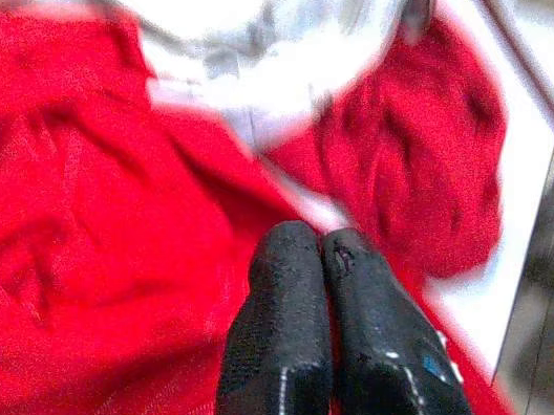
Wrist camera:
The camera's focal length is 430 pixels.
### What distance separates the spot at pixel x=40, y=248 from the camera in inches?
Approx. 6.3 in

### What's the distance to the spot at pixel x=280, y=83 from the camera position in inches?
Approx. 10.9 in

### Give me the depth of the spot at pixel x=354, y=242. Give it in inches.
Approx. 3.2 in

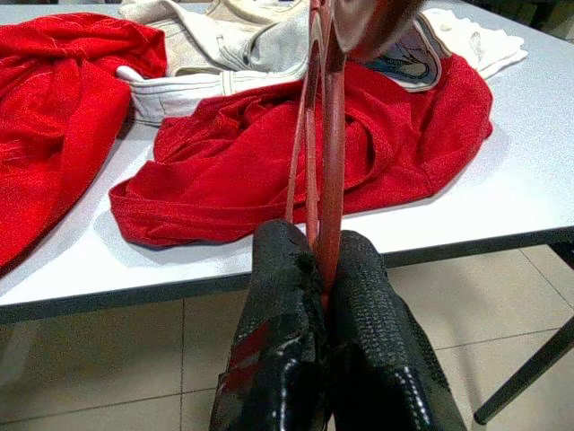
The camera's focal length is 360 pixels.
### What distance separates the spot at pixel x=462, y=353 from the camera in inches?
Approx. 34.3 in

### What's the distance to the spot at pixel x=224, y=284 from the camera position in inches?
Approx. 8.2 in

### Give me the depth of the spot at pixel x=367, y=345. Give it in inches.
Approx. 2.2 in

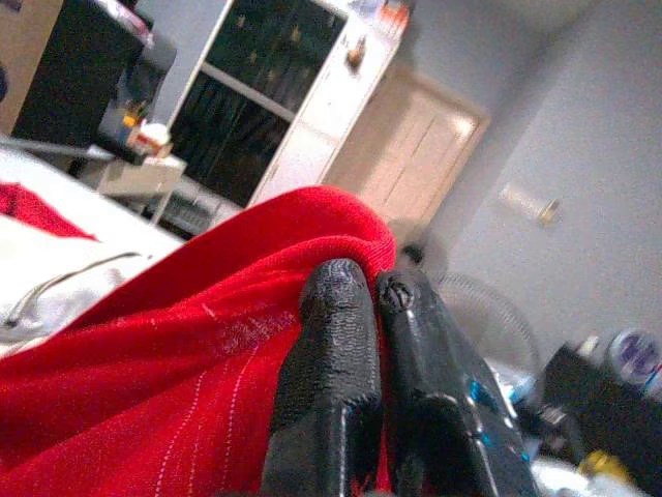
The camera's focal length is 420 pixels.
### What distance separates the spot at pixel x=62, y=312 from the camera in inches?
Approx. 14.9 in

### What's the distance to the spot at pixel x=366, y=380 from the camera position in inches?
Approx. 2.4 in

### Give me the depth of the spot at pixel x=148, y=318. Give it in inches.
Approx. 5.1 in

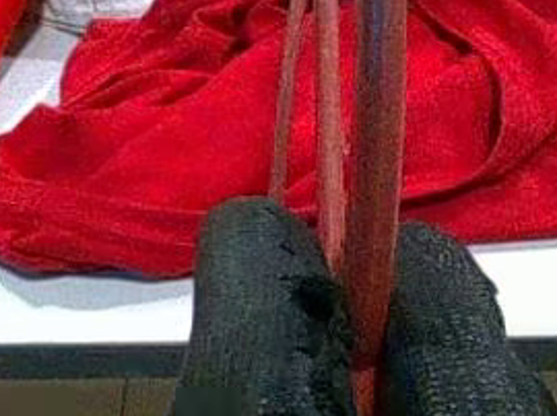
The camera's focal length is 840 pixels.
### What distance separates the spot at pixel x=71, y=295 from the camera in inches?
Approx. 9.9 in

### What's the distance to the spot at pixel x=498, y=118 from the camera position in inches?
Approx. 11.0 in

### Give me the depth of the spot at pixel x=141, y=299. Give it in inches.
Approx. 9.8 in

